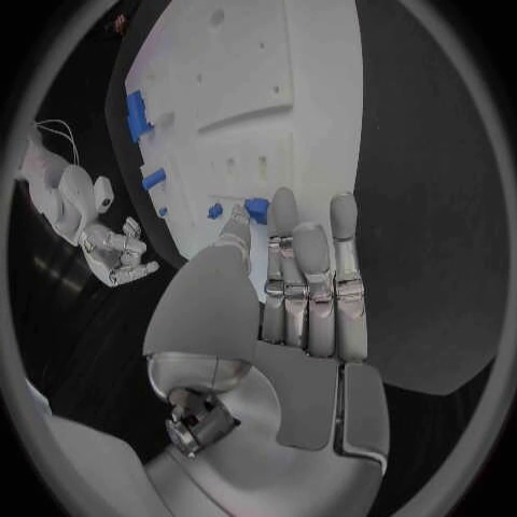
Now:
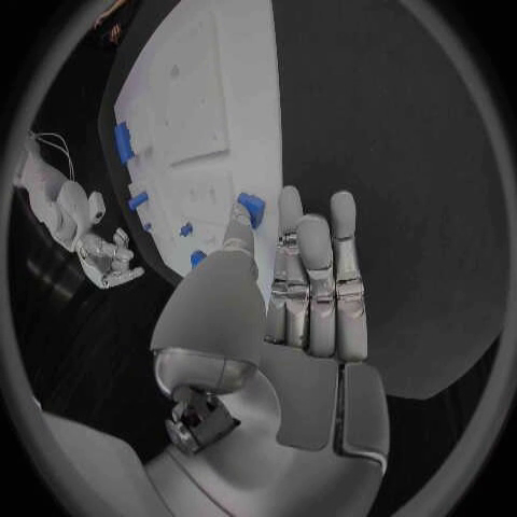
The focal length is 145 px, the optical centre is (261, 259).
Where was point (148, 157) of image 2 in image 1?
[167, 127]
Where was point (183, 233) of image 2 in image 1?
[212, 215]
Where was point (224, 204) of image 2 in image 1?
[278, 175]
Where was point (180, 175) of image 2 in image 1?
[212, 142]
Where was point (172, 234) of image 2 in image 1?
[194, 218]
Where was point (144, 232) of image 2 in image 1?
[158, 219]
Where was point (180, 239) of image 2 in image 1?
[204, 224]
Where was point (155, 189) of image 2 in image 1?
[175, 164]
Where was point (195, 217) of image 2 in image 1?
[228, 194]
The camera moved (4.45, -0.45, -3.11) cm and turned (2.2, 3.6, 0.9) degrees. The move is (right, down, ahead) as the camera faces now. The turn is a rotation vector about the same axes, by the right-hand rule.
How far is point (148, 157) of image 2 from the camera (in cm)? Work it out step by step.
Same point in image 1: (167, 127)
Lens distortion: too large to triangulate
Depth by eye ≈ 17.3 cm
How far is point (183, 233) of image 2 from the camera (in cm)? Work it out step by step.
Same point in image 1: (212, 215)
Lens distortion: too large to triangulate
Depth by eye ≈ 19.9 cm
